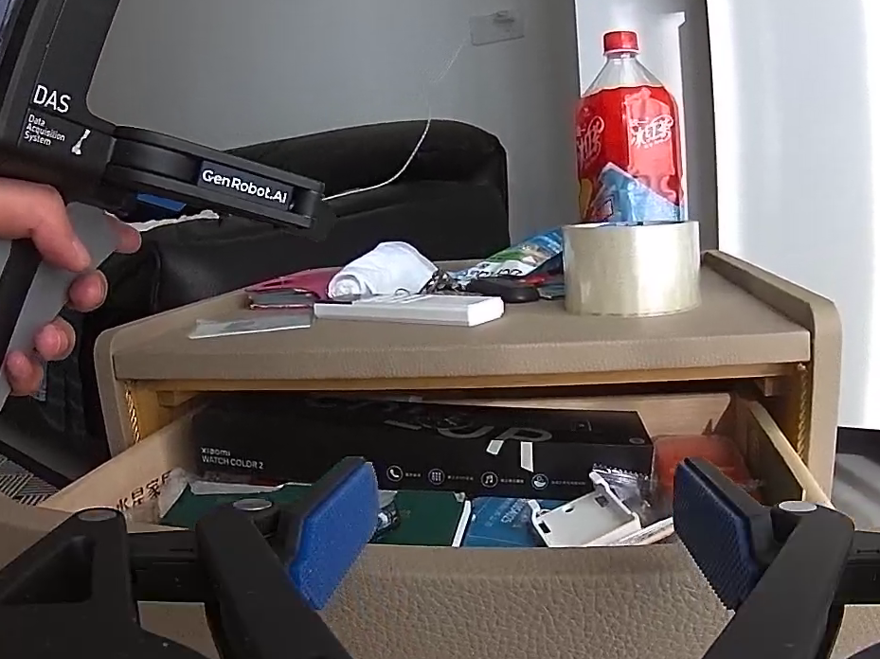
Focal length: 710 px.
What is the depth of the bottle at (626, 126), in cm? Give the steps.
Physical size ≈ 8.6 cm
Opposite edges: (576, 129), (678, 124)
Size in pixels = √((678 − 576)² + (129 − 124)²) = 102 px
Depth = focal length × physical size / size in pixels = 710 × 8.6 / 102 = 59.9 cm
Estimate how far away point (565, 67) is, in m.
1.815
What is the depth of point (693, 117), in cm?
119.8
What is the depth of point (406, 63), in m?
2.043
